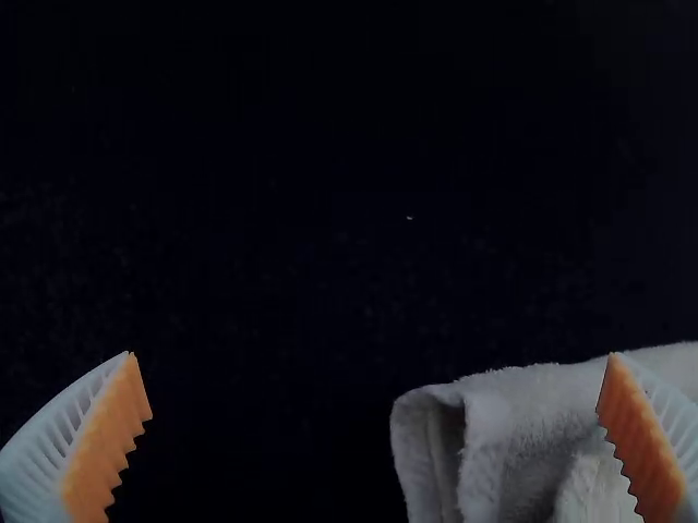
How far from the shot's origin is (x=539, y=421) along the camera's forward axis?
18.3cm

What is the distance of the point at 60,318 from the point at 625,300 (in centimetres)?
25.7

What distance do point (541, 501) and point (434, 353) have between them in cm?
7.3

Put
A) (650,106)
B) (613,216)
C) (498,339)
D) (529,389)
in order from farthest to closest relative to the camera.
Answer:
1. (650,106)
2. (613,216)
3. (498,339)
4. (529,389)

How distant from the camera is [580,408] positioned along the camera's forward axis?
0.19 metres

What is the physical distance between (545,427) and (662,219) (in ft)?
0.69

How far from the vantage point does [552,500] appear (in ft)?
0.58

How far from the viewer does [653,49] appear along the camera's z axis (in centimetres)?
45.9

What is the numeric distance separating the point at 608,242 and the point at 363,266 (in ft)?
0.48

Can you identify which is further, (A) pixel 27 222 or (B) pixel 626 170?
(B) pixel 626 170

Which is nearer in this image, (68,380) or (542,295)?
(68,380)

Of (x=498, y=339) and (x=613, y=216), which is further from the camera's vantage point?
(x=613, y=216)

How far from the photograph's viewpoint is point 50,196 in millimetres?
185

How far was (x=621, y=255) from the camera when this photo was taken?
29.9 centimetres

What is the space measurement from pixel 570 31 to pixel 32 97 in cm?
36.1

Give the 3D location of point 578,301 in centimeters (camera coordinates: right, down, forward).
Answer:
(9.3, 1.4, 26.9)

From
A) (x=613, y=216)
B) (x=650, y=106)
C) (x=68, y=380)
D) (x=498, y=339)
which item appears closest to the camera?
(x=68, y=380)

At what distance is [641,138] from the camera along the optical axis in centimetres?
36.4

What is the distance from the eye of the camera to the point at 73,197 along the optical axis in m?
0.19

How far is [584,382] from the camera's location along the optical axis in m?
0.20

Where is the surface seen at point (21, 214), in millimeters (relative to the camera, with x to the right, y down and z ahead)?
(-129, -21, 177)

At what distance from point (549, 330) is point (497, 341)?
0.099ft

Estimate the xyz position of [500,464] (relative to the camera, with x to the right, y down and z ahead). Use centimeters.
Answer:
(3.6, 5.9, 17.2)
